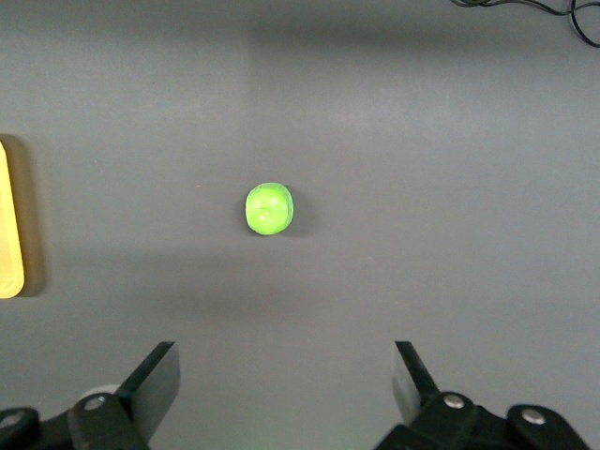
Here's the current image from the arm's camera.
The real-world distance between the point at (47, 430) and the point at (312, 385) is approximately 57.1 cm.
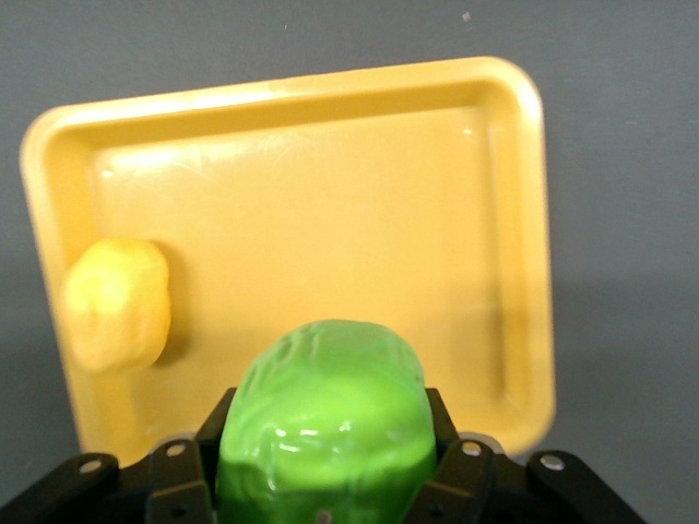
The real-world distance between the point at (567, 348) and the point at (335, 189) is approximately 20.5 cm.
